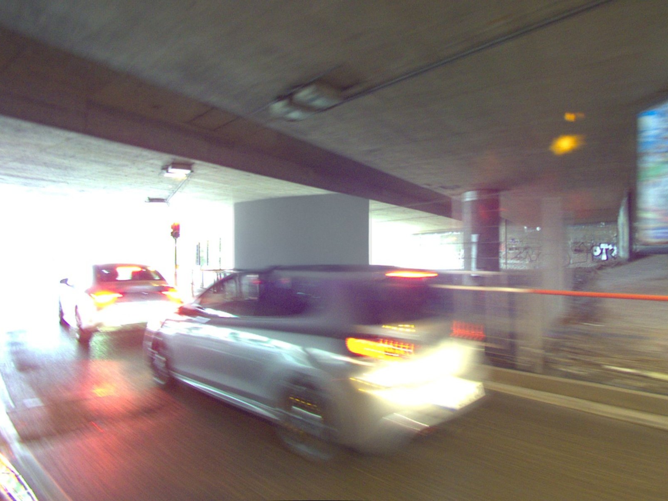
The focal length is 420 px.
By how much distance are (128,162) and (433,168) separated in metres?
10.1

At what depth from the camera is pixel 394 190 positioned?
26.2 meters

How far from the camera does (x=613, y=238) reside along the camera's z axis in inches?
1532

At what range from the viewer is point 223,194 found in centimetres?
2060

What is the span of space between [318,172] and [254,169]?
168 inches

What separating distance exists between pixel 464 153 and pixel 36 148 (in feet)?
40.1

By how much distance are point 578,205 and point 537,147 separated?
680 inches

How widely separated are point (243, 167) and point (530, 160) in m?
9.70

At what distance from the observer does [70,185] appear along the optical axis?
55.2ft

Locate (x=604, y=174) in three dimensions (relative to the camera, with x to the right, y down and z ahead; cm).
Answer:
(1030, -283, 1626)

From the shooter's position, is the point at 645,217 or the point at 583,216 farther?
the point at 583,216

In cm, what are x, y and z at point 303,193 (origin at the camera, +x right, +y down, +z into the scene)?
(-155, -279, 2079)

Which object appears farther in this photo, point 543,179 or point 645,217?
point 543,179

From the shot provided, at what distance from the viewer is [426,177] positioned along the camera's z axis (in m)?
15.9

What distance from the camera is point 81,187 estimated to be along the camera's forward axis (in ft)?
57.0

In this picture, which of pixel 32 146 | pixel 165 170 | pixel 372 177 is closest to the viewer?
pixel 32 146

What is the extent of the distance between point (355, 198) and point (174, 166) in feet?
38.2

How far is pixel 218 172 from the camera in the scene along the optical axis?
15249 mm

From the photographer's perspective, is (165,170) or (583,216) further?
(583,216)

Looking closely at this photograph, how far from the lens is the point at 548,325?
715cm

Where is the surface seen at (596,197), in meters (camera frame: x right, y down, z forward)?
(14.13, -2.78, 22.91)

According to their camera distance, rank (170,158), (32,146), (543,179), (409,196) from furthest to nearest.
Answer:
1. (409,196)
2. (543,179)
3. (170,158)
4. (32,146)

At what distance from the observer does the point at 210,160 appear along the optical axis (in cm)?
1367
